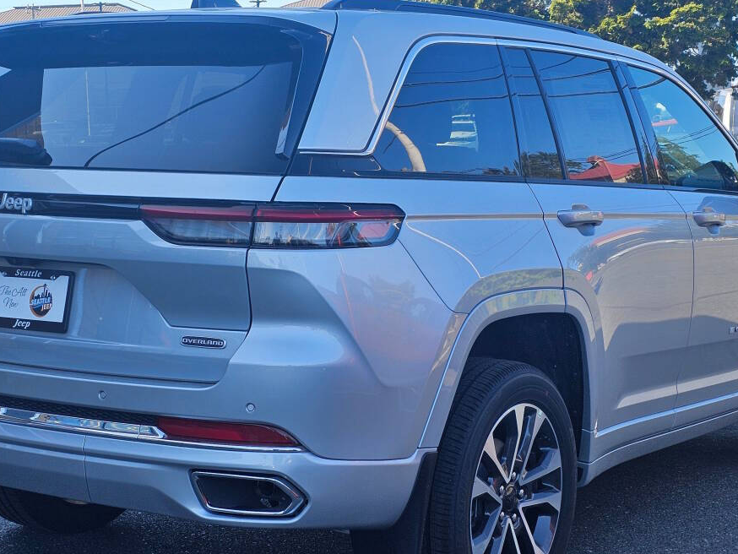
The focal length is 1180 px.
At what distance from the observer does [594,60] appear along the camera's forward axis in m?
4.42

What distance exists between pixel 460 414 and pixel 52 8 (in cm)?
8086

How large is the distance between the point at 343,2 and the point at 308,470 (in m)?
1.42

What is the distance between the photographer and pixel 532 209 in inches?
146

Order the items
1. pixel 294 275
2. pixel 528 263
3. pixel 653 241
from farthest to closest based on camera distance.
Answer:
1. pixel 653 241
2. pixel 528 263
3. pixel 294 275

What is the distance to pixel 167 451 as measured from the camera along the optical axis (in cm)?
304

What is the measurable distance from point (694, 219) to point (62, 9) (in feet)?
235

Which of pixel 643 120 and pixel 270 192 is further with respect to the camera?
pixel 643 120

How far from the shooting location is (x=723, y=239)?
473 cm

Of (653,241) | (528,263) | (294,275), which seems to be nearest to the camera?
(294,275)

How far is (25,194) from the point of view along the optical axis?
10.7 feet

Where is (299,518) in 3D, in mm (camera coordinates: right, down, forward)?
(-180, 622, 3037)

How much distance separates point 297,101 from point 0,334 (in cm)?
107

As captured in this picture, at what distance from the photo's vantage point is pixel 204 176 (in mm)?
3067

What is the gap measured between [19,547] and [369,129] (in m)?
2.23

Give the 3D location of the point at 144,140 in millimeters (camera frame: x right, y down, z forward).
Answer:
(-613, -373, 3227)

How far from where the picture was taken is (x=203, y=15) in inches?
134

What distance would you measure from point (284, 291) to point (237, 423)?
0.36m

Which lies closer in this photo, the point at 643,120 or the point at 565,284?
the point at 565,284

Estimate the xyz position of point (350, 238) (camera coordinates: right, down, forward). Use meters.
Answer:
(-0.05, -0.10, 3.03)

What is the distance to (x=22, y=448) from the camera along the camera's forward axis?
3.23m

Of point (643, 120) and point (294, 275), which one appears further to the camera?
point (643, 120)

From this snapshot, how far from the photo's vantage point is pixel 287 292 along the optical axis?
9.73 ft
